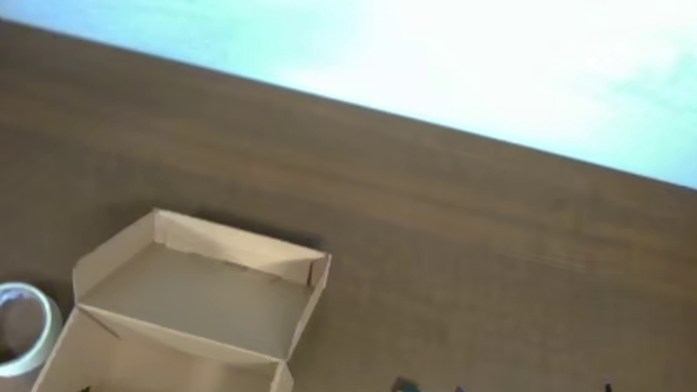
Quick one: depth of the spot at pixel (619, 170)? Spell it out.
Sixty-seven centimetres.
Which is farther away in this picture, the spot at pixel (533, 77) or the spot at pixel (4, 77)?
The spot at pixel (4, 77).
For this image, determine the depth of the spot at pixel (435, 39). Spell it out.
Fifty-eight centimetres.
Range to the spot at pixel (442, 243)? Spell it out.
Sixty-two centimetres.
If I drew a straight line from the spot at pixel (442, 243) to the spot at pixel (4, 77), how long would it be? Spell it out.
Sixty centimetres.
